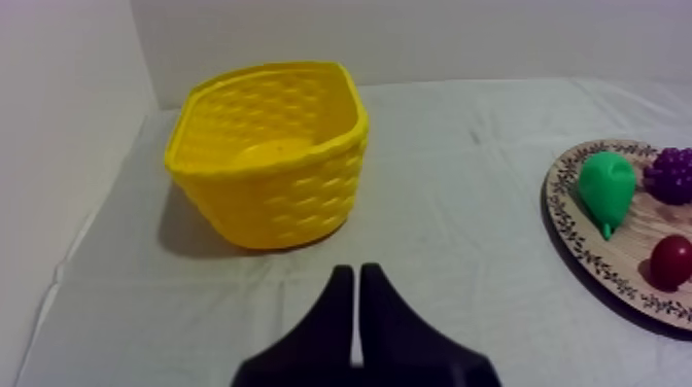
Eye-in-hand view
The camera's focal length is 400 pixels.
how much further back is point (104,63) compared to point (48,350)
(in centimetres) 21.0 cm
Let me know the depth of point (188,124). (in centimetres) 42.5 cm
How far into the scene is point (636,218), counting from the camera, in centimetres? 37.1 cm
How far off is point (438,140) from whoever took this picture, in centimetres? 53.0 cm
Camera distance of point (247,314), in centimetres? 33.6 cm
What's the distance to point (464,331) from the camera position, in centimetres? 30.4 cm
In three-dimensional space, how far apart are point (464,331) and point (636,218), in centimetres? 26.3 cm
